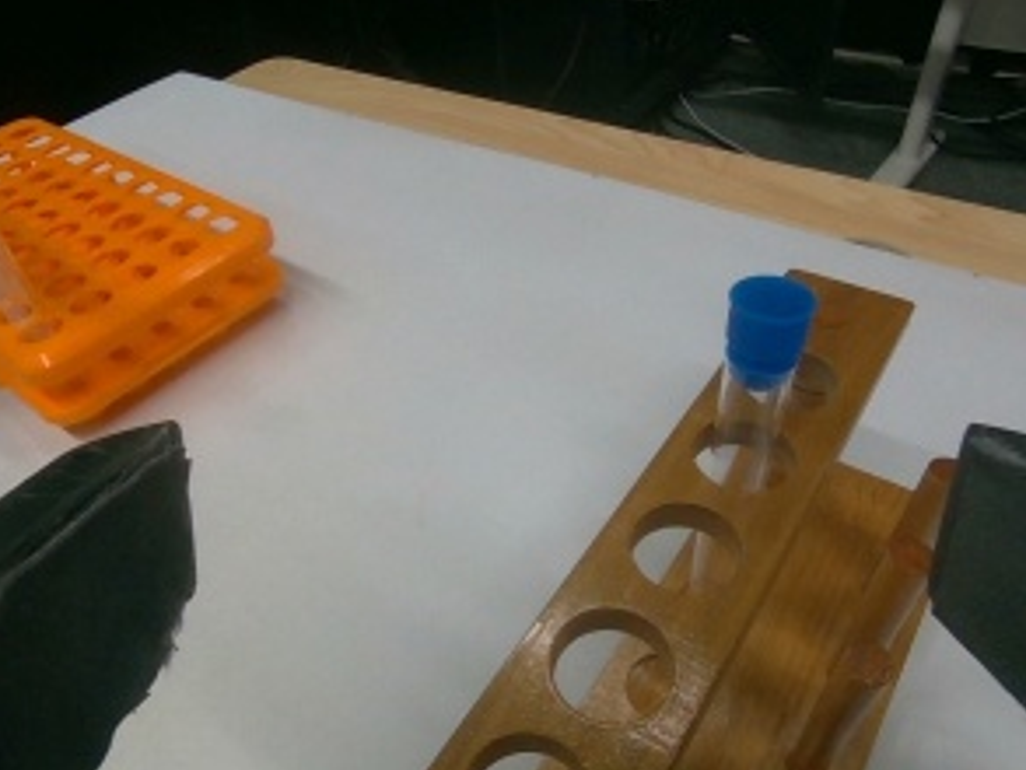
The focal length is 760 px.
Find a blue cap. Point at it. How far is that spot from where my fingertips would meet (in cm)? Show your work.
Where the fingertips would meet: pixel (542, 453), depth ≈ 11.2 cm
Blue cap: pixel (775, 302), depth ≈ 14.8 cm
Ahead = object depth − fingertip depth = 14.8 − 11.2 = 3.6 cm
Right of the fingertips ≈ 4.8 cm
Down from the fingertips ≈ -2.7 cm
Distance = √(ahead² + right² + down²) = √(3.6² + 4.8² + (-2.7)²) = 6.6 cm
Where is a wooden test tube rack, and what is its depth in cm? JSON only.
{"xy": [744, 701], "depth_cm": 20.3}
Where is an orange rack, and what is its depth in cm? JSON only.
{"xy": [152, 271], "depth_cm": 33.3}
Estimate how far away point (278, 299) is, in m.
0.384
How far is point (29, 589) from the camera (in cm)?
5.9
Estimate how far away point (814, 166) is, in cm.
163.0
